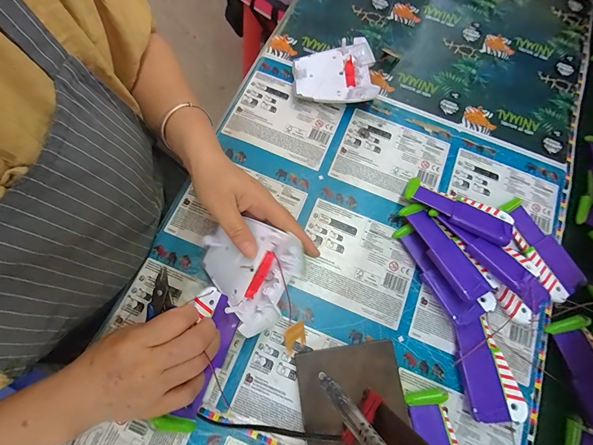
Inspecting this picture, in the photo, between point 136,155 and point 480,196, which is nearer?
point 136,155

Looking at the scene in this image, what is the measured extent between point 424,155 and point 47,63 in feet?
1.26

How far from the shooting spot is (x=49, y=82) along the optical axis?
205 mm

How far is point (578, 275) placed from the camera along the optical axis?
0.33 meters

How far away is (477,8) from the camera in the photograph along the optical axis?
1.512ft

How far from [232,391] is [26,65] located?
308 millimetres

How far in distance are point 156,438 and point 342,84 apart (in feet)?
1.45

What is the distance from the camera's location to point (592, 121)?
0.42 metres

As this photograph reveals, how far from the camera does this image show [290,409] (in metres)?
0.29

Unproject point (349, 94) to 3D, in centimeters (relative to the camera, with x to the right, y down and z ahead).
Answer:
(6.7, -16.2, 37.4)

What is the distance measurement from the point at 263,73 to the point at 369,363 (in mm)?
379

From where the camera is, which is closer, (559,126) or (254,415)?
(254,415)

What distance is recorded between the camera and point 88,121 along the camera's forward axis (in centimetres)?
23.1

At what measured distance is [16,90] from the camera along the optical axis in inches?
7.35

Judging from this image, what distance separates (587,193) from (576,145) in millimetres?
73

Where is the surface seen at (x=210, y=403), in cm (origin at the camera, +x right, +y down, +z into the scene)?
(-8.4, 17.6, 28.7)

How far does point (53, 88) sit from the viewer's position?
20.7 cm

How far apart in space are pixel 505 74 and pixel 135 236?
53.7cm

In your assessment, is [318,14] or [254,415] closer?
[254,415]

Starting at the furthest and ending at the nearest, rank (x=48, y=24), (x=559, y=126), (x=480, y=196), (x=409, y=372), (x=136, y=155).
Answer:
1. (x=559, y=126)
2. (x=480, y=196)
3. (x=409, y=372)
4. (x=136, y=155)
5. (x=48, y=24)

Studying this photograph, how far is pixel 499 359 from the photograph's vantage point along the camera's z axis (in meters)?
0.30

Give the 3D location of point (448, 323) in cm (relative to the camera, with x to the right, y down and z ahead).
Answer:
(16.7, 11.1, 32.3)

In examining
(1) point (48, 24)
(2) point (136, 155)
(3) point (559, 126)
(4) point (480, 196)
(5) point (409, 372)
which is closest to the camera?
(1) point (48, 24)
